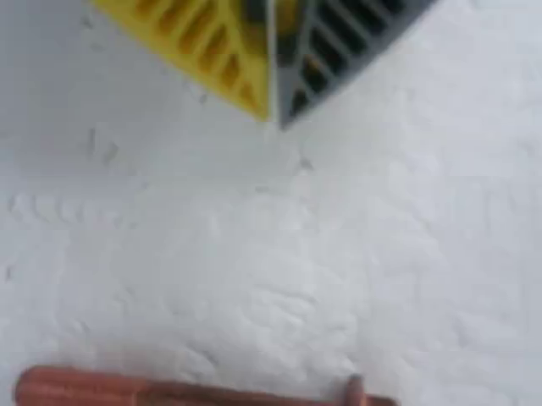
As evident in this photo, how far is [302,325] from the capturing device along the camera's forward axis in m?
0.15

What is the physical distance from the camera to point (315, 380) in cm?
14.2

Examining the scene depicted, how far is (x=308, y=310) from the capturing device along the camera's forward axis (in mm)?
148

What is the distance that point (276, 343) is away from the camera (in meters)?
0.14

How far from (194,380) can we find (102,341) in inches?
1.46

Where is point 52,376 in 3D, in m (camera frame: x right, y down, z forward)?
(-0.073, 0.062, 0.134)

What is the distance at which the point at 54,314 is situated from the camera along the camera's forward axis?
0.14m

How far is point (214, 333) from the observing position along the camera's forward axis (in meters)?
0.14

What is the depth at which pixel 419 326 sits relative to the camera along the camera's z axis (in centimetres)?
14.8

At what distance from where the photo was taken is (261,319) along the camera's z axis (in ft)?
0.48

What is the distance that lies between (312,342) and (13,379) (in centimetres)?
10.9

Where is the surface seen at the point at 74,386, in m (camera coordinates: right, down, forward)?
(-0.064, 0.065, 0.132)

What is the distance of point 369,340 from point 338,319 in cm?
1.4
